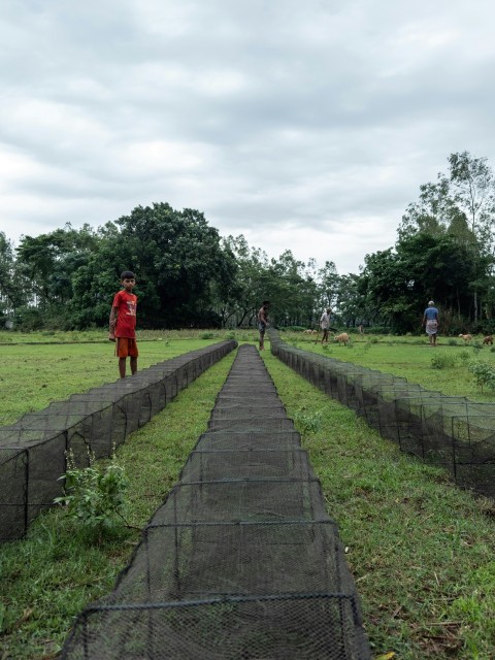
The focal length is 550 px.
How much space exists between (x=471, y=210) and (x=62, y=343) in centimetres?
2828

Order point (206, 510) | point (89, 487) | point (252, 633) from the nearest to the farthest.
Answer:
point (252, 633)
point (206, 510)
point (89, 487)

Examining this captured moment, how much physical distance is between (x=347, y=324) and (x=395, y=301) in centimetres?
4023

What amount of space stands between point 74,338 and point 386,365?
18145 mm

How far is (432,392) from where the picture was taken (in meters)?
5.96

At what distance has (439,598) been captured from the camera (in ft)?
8.29

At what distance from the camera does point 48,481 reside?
372 centimetres

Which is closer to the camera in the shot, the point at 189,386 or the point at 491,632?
the point at 491,632

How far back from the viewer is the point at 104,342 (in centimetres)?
2547

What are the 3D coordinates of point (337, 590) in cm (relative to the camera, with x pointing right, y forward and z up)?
(35, 210, -100)

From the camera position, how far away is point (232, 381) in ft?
23.9

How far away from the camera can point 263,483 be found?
301 centimetres

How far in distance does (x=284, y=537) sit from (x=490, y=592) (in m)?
1.01

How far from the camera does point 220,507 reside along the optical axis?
2.83 metres

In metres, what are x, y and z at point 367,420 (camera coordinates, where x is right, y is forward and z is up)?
(1.40, 6.36, -1.05)

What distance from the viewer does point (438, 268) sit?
110ft

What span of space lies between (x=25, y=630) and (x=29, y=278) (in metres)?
55.5

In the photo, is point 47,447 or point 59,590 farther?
point 47,447

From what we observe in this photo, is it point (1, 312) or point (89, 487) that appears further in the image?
point (1, 312)

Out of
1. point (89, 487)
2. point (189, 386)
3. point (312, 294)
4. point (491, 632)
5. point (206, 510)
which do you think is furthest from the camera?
point (312, 294)

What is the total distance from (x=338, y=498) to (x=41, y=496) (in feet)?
6.58

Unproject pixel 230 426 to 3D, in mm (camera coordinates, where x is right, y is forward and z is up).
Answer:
(-132, 4238, -747)

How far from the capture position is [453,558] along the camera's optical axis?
2896mm
